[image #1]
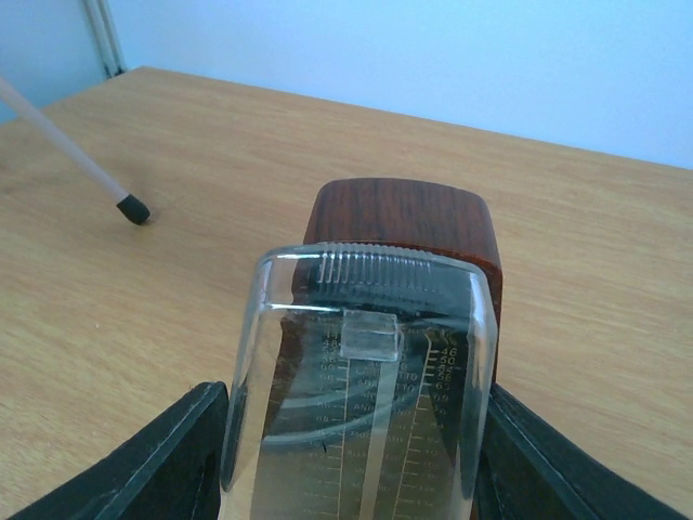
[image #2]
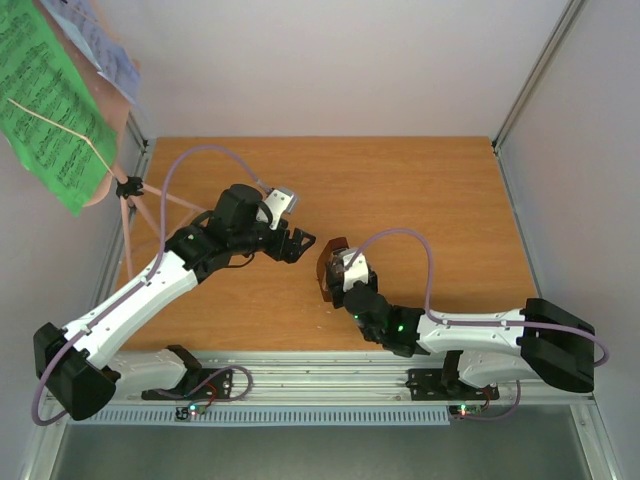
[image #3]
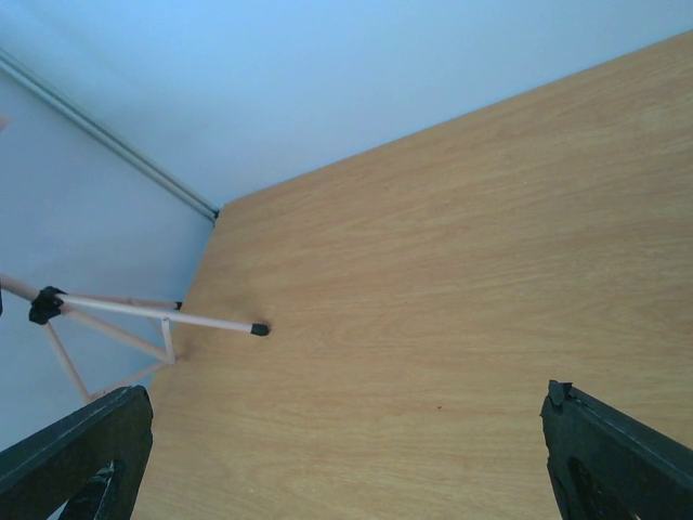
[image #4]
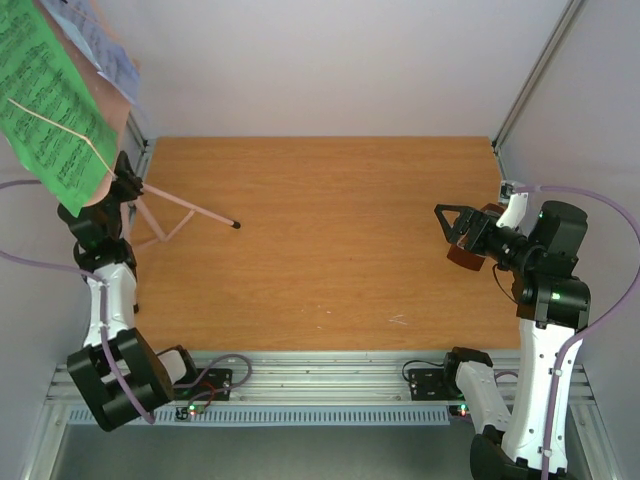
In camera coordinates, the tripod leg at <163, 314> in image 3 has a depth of 651mm.
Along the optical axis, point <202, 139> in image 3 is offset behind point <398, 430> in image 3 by 390mm.
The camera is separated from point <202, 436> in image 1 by 79mm.
